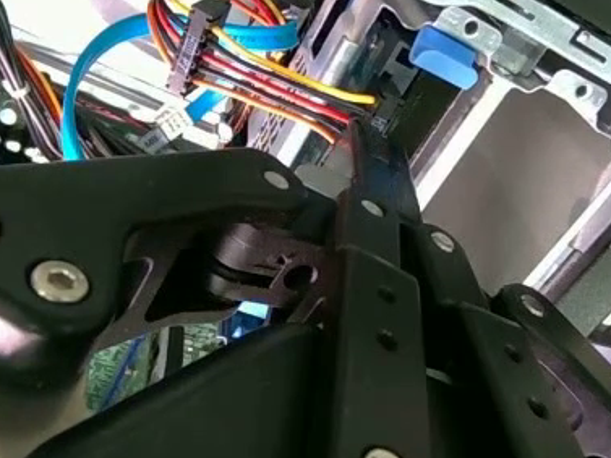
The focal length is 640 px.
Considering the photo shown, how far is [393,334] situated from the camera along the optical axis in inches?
3.46

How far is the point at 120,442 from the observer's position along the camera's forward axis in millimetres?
65

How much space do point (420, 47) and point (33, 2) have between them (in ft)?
0.707

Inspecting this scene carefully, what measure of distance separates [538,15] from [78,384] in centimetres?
11.9

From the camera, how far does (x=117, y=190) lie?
0.092 meters

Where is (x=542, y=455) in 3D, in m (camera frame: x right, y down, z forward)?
(0.029, 0.028, 0.078)

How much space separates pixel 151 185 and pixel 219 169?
0.015 meters

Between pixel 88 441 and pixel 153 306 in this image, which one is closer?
pixel 88 441

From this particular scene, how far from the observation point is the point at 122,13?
0.971ft

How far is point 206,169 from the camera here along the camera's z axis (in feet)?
0.352

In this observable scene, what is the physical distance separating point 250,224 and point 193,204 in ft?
0.046

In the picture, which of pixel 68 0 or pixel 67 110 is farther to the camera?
pixel 68 0

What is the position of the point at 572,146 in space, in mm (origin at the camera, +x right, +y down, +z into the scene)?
(91, -28, 215)

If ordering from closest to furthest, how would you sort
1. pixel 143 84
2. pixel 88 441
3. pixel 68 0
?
pixel 88 441 → pixel 68 0 → pixel 143 84

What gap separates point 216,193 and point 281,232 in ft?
0.050

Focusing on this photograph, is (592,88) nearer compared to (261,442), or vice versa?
(261,442)

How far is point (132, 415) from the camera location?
0.225 feet

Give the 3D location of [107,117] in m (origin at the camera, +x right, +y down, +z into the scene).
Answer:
(-0.090, -0.051, 0.292)

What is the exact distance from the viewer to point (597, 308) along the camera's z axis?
7.26 inches

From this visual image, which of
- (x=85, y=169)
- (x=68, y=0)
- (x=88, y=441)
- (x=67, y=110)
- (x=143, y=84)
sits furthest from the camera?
(x=143, y=84)

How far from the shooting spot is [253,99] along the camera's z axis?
160mm

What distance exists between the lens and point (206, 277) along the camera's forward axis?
0.113m

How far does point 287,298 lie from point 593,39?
92 millimetres
